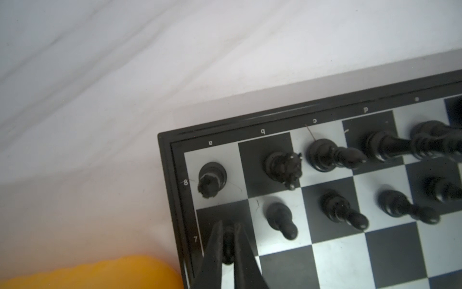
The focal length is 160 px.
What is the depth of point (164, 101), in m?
0.129
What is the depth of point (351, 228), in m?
0.107
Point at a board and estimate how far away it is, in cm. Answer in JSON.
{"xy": [406, 253], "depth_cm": 10.7}
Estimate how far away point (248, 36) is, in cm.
13.0
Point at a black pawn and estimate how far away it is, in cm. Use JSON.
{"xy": [278, 214], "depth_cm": 10.0}
